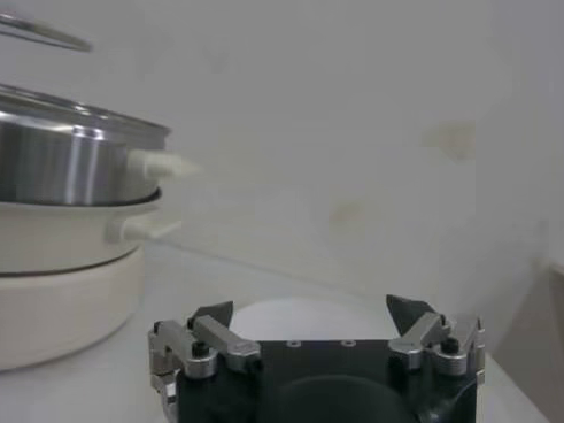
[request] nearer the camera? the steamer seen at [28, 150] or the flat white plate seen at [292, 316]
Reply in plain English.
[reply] Of the flat white plate seen at [292, 316] and the steamer seen at [28, 150], the one nearer the lens is the steamer.
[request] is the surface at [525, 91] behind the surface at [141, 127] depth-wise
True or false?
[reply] True
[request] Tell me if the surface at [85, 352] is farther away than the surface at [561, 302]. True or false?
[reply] False
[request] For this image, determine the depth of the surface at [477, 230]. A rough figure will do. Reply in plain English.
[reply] From the viewpoint of this photo, the surface at [477, 230] is 68 cm away.
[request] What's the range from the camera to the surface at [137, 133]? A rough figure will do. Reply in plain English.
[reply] The surface at [137, 133] appears at a camera distance of 35 cm.
